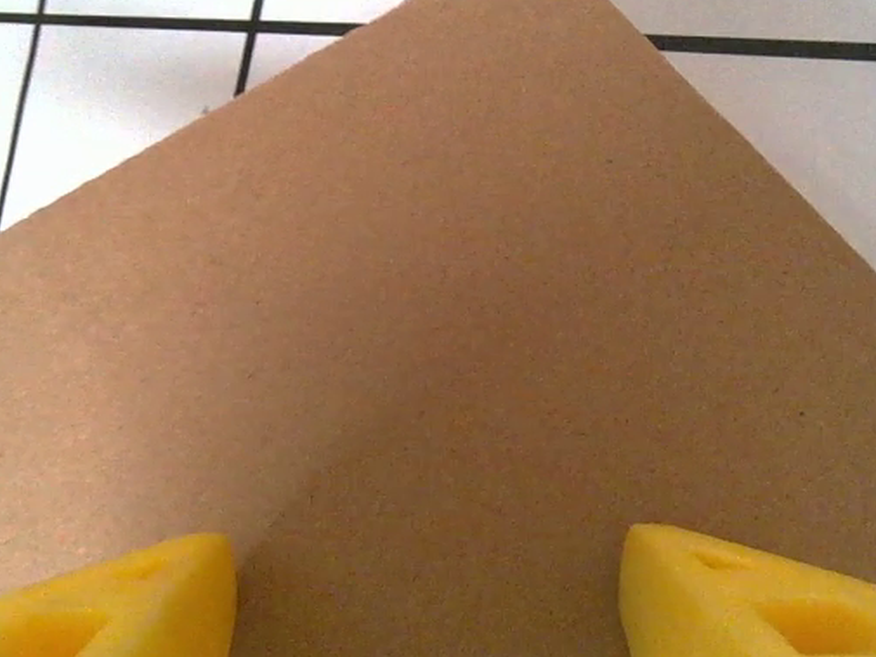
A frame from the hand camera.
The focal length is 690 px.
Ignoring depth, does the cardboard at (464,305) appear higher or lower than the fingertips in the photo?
The cardboard at (464,305) is higher in the photo.
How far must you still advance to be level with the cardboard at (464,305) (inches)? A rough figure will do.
1 inch.
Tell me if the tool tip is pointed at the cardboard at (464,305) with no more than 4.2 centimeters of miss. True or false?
True.
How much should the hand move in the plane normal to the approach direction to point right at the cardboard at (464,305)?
You'd move 0.6 centimeters right and 2.7 centimeters up.
